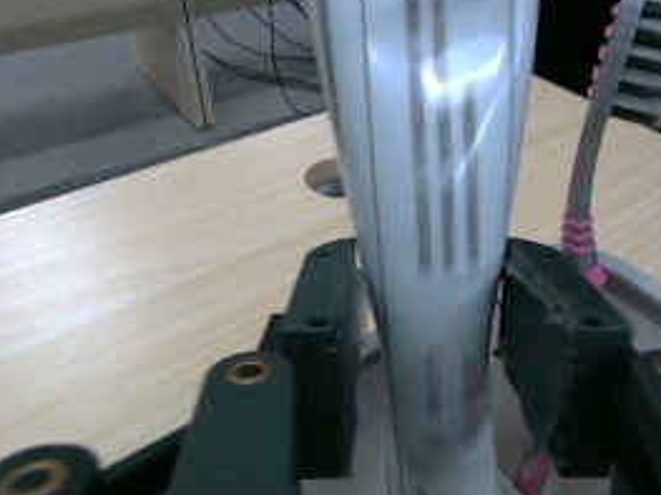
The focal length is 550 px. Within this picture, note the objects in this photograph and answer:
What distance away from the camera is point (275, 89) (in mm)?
1846

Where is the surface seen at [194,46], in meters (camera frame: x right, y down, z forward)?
(-0.361, -0.544, 1.511)

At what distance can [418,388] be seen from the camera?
90mm

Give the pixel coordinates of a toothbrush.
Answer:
(591, 131)

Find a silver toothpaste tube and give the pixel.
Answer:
(426, 182)

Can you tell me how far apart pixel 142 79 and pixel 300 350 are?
6.606 feet

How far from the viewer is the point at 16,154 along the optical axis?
5.111 feet

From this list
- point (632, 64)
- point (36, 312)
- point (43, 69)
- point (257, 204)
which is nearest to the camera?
point (632, 64)

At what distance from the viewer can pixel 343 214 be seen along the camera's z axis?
349 mm

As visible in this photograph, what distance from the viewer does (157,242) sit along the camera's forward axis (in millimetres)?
330

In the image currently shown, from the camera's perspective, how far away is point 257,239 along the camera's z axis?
33.1 cm

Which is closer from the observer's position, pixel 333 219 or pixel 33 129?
pixel 333 219

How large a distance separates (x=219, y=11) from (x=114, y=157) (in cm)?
48.8

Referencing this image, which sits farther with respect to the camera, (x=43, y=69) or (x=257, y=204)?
(x=43, y=69)

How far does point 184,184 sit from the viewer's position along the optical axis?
375mm

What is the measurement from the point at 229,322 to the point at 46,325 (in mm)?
89

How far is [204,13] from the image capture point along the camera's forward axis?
58.27 inches

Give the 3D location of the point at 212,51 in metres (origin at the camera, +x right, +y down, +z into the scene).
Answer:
(-0.412, -0.695, 1.977)

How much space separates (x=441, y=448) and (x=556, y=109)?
43.0cm
